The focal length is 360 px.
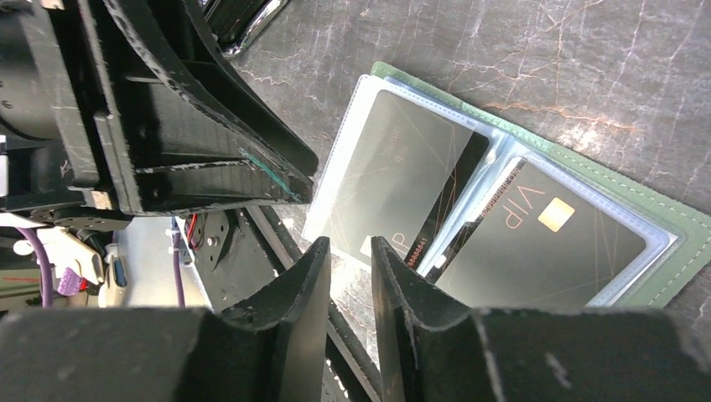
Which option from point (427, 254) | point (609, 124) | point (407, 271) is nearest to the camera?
point (407, 271)

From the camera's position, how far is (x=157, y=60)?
0.136 meters

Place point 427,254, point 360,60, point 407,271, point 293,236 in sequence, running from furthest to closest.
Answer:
1. point 293,236
2. point 360,60
3. point 427,254
4. point 407,271

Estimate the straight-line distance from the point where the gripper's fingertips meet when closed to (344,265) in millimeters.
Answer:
87

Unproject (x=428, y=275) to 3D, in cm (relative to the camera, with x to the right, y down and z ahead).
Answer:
(3.6, 3.5, 17.4)

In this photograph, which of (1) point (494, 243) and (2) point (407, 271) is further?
(1) point (494, 243)

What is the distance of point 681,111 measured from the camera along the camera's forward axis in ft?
0.381

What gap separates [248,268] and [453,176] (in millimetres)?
220

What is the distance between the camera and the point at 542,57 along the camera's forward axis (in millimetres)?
147

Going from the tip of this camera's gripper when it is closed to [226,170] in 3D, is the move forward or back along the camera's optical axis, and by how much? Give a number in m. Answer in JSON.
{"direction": "forward", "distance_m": 0.025}

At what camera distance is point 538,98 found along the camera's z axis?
14.8 centimetres

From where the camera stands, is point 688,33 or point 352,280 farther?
point 352,280

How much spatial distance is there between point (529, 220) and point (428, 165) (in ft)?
0.172

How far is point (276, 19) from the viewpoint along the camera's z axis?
292 mm

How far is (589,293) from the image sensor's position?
0.128m

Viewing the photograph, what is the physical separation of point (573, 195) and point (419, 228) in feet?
0.225

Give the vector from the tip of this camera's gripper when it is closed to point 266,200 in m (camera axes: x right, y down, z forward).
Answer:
(-0.043, -0.018, 0.035)

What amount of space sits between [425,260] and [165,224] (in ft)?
1.412

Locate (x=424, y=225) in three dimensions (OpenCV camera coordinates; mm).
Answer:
(34, 11, 175)

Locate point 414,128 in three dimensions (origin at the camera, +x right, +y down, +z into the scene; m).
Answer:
(0.030, -0.037, 0.179)

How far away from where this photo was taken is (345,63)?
232 mm

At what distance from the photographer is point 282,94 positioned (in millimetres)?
286

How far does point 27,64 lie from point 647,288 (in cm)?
24.3

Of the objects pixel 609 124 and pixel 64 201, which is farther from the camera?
pixel 64 201

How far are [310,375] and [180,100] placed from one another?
12.7cm

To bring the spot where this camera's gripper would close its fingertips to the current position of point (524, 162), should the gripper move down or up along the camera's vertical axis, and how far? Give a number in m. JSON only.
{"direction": "up", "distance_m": 0.033}

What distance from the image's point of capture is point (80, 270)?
2.271 feet
